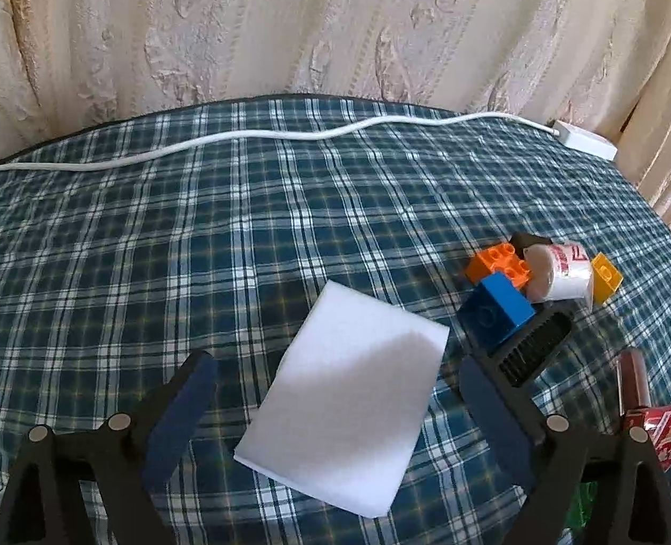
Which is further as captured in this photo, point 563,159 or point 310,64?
point 563,159

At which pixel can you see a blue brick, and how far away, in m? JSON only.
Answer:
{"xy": [498, 312], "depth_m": 0.147}

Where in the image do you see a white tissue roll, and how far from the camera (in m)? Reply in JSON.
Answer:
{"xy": [562, 275], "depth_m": 0.162}

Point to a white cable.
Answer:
(270, 135)

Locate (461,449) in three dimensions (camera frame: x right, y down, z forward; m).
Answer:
(0.058, 0.083, 0.127)

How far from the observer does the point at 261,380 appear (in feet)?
0.456

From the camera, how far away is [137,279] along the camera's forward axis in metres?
0.162

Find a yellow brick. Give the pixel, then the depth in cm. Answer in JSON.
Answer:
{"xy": [606, 278], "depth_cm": 18.7}

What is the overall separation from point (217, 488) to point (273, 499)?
0.077 ft

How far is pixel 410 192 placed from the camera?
0.241 metres

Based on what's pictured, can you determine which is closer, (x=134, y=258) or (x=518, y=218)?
(x=134, y=258)

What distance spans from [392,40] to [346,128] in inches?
4.95

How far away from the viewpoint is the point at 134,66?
0.227m

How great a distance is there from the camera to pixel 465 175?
27.3cm

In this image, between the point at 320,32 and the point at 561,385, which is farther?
the point at 320,32

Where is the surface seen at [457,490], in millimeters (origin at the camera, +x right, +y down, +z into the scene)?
(54, 98, 114)

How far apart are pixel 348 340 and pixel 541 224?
22.5 centimetres

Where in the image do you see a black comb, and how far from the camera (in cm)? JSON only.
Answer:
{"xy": [533, 344], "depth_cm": 15.1}

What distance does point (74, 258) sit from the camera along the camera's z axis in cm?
16.3

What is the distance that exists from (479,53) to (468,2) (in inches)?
2.79

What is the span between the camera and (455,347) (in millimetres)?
162

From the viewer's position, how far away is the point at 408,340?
0.421 ft

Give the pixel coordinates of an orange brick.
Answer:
[498,267]
